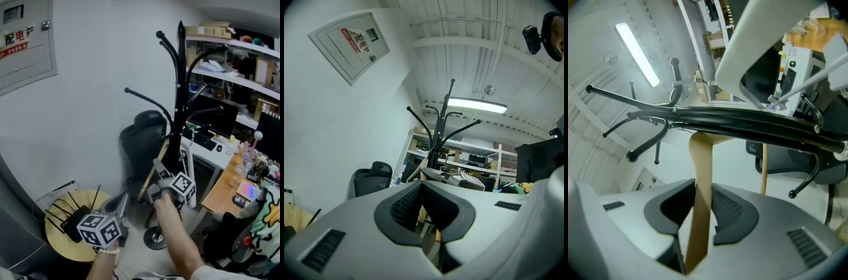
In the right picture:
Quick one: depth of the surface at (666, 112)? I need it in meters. Around 0.163 m.
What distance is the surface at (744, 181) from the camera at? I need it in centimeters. Around 59.6 cm.
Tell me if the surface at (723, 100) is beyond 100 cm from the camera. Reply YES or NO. YES.
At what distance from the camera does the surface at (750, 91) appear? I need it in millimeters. Around 949 mm.
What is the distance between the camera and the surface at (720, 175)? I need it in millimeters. Around 667 mm.
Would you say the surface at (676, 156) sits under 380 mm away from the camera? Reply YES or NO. NO.
